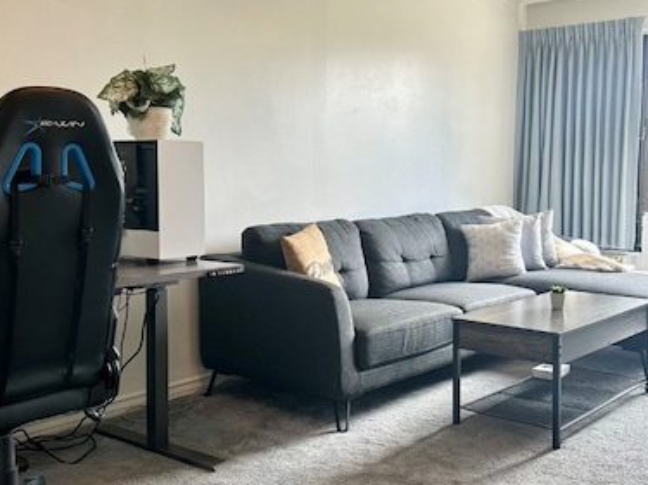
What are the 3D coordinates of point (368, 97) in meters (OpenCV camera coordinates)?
(0.29, -0.92, 4.80)

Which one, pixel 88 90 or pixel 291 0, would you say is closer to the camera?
pixel 88 90

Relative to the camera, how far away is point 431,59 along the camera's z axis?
5.28 meters

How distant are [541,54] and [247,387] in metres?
3.77

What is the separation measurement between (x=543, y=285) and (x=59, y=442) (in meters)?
2.73

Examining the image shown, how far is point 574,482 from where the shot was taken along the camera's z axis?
2.67 meters

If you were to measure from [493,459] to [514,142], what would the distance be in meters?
3.89

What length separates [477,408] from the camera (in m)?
3.45

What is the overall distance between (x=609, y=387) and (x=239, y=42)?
2.58 m

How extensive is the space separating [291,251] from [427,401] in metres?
0.96

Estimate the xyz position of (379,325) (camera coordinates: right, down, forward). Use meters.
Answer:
(0.25, 0.36, 3.36)

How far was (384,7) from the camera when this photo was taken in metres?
4.83

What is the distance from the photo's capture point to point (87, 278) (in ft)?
6.94

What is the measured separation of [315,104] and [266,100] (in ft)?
1.29

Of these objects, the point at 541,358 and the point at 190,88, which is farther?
the point at 190,88

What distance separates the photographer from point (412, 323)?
3.49m

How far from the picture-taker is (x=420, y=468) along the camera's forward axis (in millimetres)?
2811

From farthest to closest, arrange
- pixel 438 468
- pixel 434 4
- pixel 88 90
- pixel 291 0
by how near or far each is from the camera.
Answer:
pixel 434 4
pixel 291 0
pixel 88 90
pixel 438 468

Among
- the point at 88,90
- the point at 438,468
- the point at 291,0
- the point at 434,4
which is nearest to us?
the point at 438,468

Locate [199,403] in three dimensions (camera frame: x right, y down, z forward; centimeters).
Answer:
(-58, 76, 369)

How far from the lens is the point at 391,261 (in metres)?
4.28

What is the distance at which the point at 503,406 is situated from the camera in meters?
3.50

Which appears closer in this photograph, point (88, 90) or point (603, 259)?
point (88, 90)
